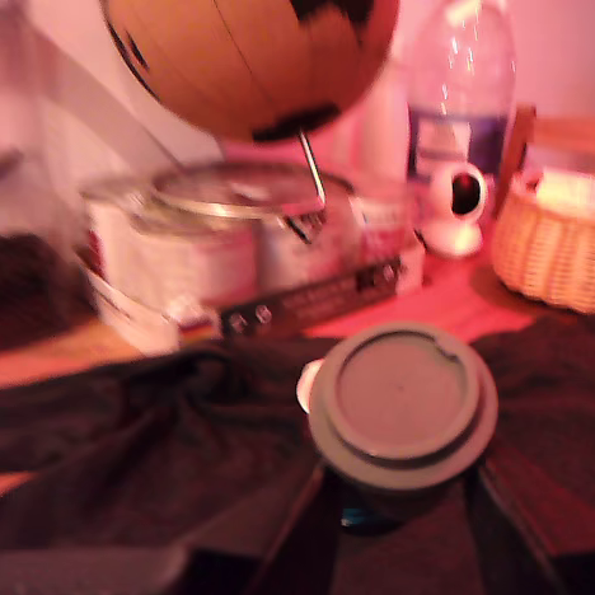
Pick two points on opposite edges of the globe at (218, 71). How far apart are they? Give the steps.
Physical size ≈ 19.2 cm
Opposite edges: (131, 71), (378, 71)
Apparent size = 378 - 131 = 247 px
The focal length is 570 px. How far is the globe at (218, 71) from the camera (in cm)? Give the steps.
Depth = focal length * physical size / apparent size = 570 * 19.2 / 247 = 44.3 cm
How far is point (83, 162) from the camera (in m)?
0.562
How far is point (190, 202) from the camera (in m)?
0.479
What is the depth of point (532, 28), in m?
0.919
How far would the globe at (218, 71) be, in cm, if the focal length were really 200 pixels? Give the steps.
Depth = focal length * physical size / apparent size = 200 * 19.2 / 247 = 15.5 cm
